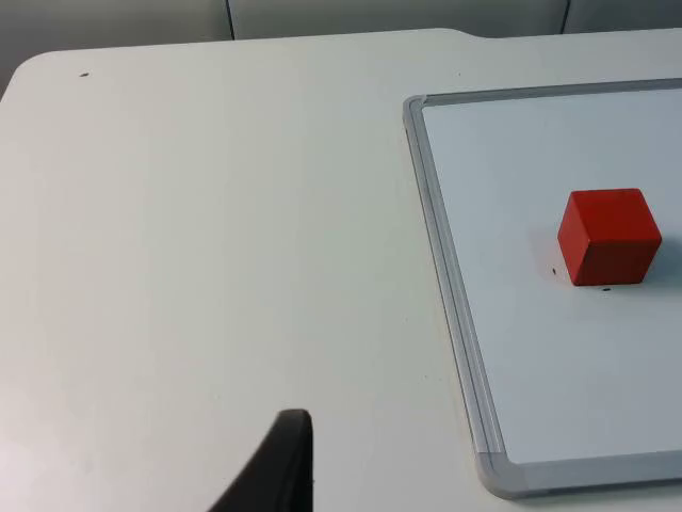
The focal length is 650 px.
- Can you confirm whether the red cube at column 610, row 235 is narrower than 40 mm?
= No
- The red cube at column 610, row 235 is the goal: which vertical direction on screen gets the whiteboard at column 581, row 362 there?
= up
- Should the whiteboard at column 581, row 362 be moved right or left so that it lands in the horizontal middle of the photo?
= left
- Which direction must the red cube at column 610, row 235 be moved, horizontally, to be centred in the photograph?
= left
